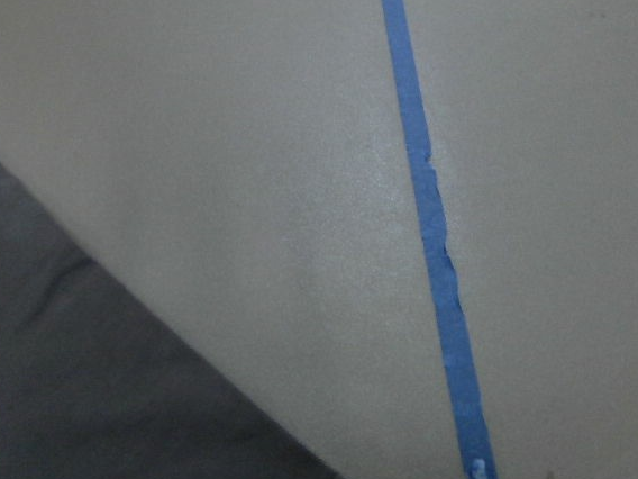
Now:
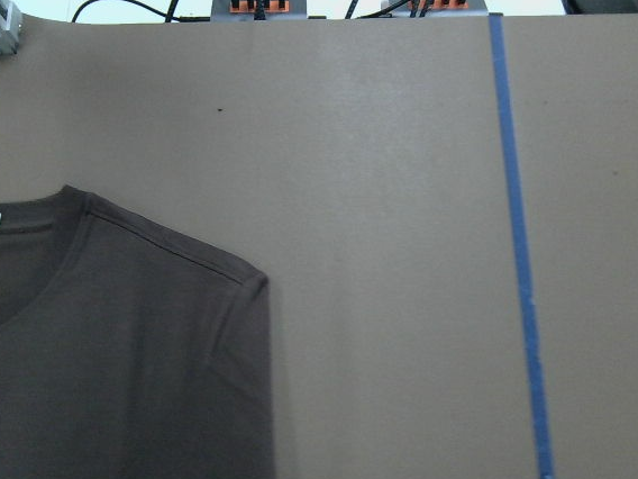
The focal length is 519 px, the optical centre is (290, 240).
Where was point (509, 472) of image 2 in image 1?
[397, 459]
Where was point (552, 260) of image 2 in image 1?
[462, 106]
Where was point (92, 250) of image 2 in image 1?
out of view
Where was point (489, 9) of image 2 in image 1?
out of view
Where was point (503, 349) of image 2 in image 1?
[383, 242]
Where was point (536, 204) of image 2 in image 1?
[432, 35]
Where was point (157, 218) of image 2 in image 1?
out of view
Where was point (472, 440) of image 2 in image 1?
[325, 400]
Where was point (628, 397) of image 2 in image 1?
[619, 307]
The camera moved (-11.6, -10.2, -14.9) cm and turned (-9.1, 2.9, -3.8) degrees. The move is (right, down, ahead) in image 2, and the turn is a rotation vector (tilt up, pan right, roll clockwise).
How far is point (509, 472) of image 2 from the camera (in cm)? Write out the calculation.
Match in image 1: (397, 459)
Lens distortion: small
With the camera's turn undone = (397, 459) rotated by (9.1, -2.9, 3.8) degrees = (354, 371)
Shift in x = 354 - 509 = -155 px
Pixels from centre = 354 - 290 = 64 px
Depth = (focal length * move right - pixels from centre * move ahead) / shift = (519 * (-11.6) - 64 * (-14.9)) / (-155) = (-6020.4 - (-953.6)) / (-155) = -5066.8 / (-155) = 32.7 cm
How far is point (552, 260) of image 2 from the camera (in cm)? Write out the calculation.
Match in image 1: (462, 106)
Lens distortion: small
With the camera's turn undone = (462, 106) rotated by (9.1, -2.9, 3.8) degrees = (453, 28)
Shift in y = 28 - 260 = -232 px
Pixels from centre = 28 - 240 = -212 px
Depth = (focal length * move down - pixels from centre * move ahead) / shift = (519 * (-10.2) - (-212) * (-14.9)) / (-232) = (-5293.8 - 3158.8) / (-232) = -8452.6 / (-232) = 36.4 cm
